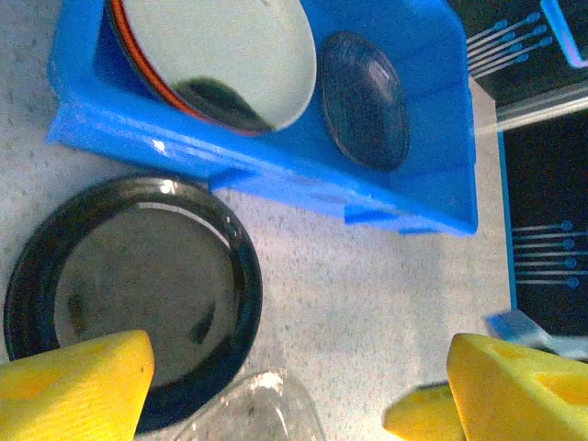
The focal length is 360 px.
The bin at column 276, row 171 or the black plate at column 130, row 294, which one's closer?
The bin.
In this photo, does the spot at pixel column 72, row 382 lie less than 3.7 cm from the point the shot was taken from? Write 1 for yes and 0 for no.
0
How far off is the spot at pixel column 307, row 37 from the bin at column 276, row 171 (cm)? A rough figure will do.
Roughly 17 cm.
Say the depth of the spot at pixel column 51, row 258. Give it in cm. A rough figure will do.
Roughly 18 cm.
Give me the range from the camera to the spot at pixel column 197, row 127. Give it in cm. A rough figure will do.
Roughly 15 cm.
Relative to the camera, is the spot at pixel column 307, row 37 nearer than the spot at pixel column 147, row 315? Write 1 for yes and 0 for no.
0
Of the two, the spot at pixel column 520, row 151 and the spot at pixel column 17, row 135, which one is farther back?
The spot at pixel column 520, row 151.
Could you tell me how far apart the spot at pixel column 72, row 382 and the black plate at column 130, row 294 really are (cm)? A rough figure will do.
Roughly 16 cm.
